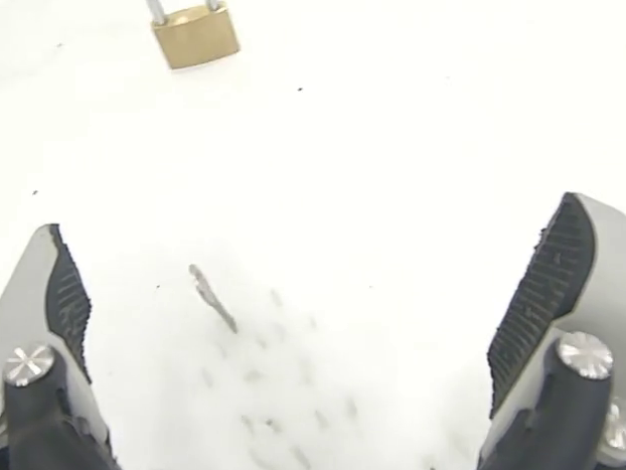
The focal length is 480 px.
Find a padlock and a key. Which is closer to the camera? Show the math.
Padlock: pixel (191, 22), depth ≈ 27.7 cm
Key: pixel (212, 298), depth ≈ 21.1 cm
Compare the depths: 21.1 < 27.7
Closer: key
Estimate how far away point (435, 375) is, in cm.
18.5
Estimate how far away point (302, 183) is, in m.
0.24
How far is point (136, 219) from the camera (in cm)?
24.8
